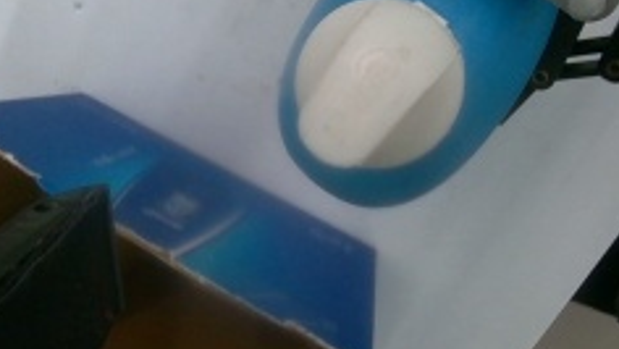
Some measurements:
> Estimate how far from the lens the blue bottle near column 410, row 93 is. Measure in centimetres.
around 10.2 centimetres
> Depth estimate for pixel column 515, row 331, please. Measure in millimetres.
around 426 millimetres
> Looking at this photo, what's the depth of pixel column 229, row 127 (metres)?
around 0.411 metres
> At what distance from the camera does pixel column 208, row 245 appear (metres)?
around 0.289 metres
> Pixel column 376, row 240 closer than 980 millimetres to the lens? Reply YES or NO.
YES
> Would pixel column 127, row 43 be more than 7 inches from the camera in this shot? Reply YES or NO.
YES
